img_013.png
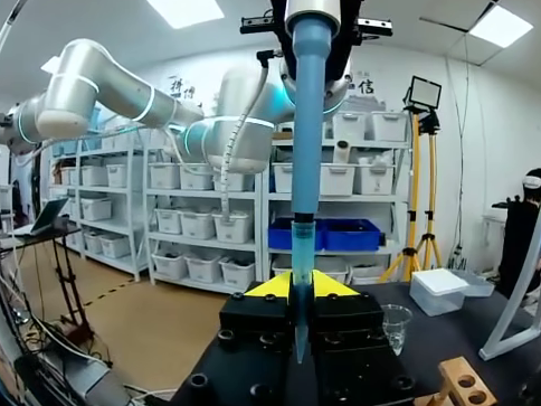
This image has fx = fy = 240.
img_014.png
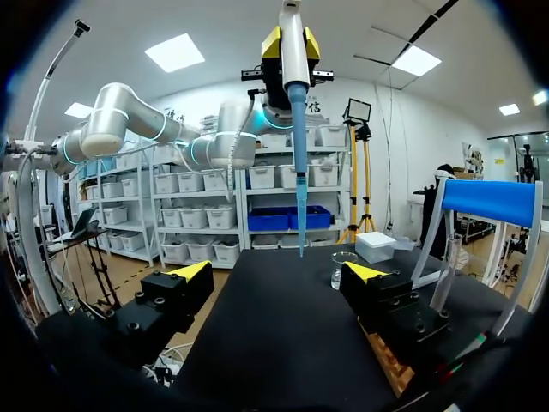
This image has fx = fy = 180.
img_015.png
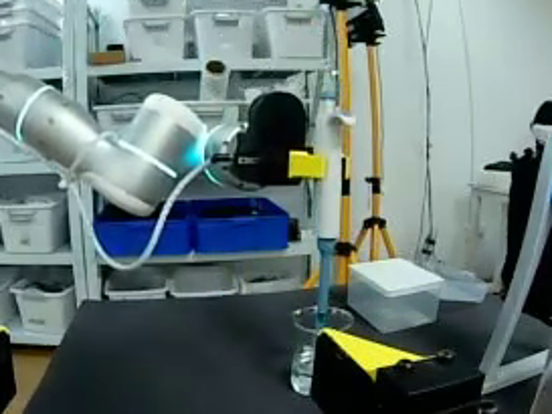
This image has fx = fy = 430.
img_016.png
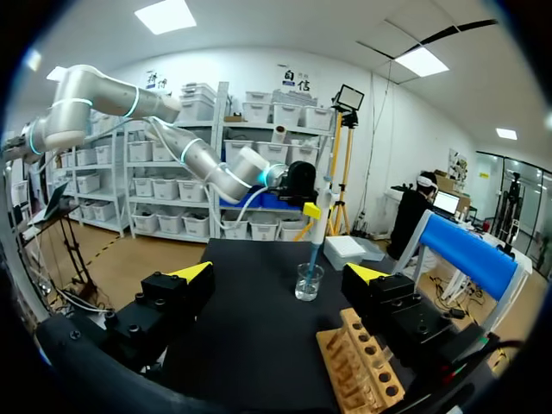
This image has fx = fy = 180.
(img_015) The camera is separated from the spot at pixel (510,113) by 283 cm.
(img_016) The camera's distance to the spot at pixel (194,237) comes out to 190 cm.
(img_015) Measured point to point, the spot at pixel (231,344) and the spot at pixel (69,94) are 151 cm apart.
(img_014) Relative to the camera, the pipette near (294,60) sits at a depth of 13 cm.
